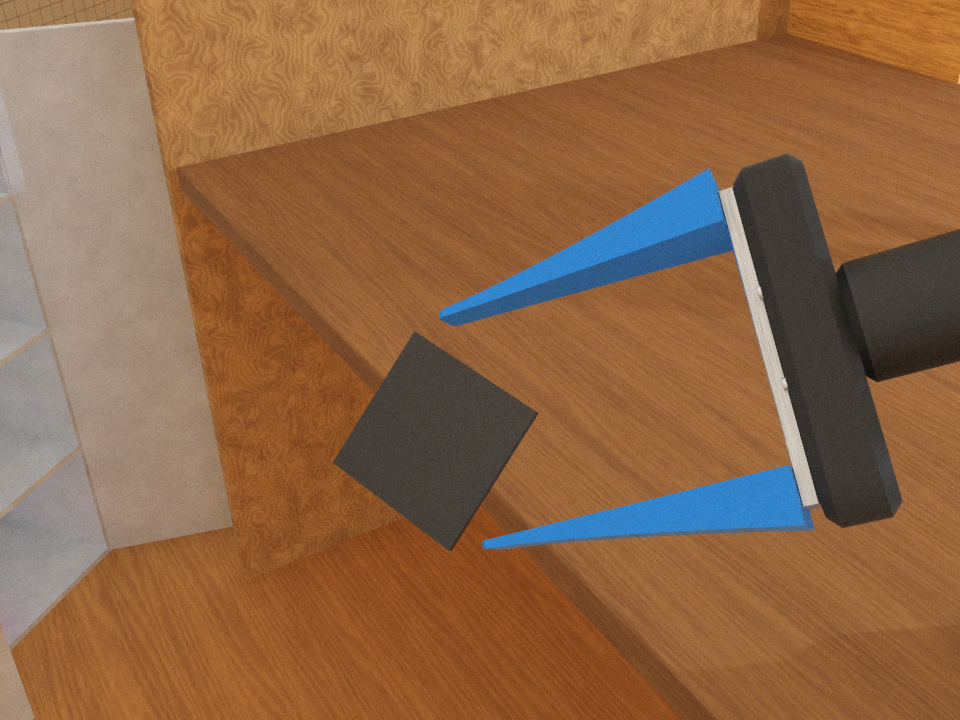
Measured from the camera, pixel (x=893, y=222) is 43.1 in away.
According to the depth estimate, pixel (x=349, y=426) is 62.6 in from the camera.
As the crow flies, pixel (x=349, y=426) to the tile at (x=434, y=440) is 46.3 in.
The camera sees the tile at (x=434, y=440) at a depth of 16.9 in.
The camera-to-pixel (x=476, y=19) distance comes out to 55.2 in.
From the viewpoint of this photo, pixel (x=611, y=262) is 16.0 in away.
